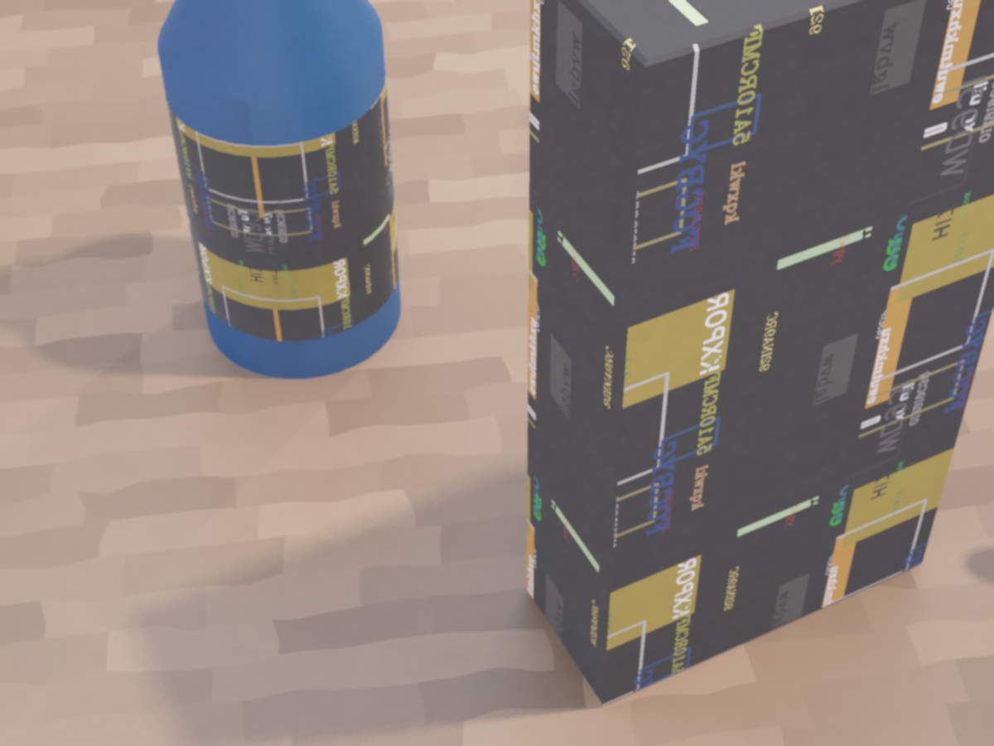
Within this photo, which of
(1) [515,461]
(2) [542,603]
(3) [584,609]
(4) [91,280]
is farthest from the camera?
(4) [91,280]

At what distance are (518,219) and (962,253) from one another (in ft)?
0.662

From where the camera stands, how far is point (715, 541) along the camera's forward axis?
14.09 inches

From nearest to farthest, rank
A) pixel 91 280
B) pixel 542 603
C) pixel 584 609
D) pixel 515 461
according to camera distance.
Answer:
pixel 584 609 → pixel 542 603 → pixel 515 461 → pixel 91 280

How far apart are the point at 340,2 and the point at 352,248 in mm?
68

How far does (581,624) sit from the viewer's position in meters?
0.376

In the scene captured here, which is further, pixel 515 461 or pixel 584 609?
pixel 515 461

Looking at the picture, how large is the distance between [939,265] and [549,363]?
0.269ft

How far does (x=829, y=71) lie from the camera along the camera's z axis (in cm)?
27.7

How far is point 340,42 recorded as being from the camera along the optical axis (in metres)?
0.398

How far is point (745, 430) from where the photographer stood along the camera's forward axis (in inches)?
13.20

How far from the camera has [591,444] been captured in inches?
13.08

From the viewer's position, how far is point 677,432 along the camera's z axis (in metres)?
0.325

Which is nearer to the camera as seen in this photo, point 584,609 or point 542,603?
point 584,609

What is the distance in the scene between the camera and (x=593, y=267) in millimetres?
301

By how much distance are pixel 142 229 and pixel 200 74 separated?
0.403 ft

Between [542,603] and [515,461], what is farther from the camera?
[515,461]

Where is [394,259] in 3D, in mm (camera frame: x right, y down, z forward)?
(-29, -32, 461)

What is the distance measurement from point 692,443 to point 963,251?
0.223 feet

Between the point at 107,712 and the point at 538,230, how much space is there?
16.0 centimetres

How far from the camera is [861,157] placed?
0.971ft

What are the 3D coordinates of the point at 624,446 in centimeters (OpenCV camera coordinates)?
(2.5, 1.4, 31.9)

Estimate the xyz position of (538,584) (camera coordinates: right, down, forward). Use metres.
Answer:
(0.010, 0.052, 0.396)
